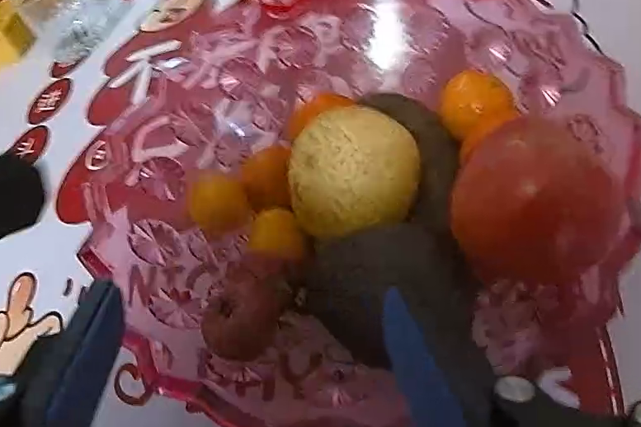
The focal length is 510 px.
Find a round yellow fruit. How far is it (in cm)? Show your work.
Position in the image: (351, 175)
Edges: (288, 181), (420, 157)
Apparent size = √((420 − 288)² + (181 − 157)²) = 134 px
Real size ≈ 5.9 cm
Depth = focal length × real size ÷ apparent size = 510 × 5.9 ÷ 134 = 22.5 cm
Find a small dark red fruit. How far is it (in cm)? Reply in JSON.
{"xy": [239, 318], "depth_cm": 19.9}
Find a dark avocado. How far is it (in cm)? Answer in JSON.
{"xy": [368, 274], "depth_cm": 16.9}
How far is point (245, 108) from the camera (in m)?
0.320
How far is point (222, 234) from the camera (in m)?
0.268
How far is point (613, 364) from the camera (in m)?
0.174
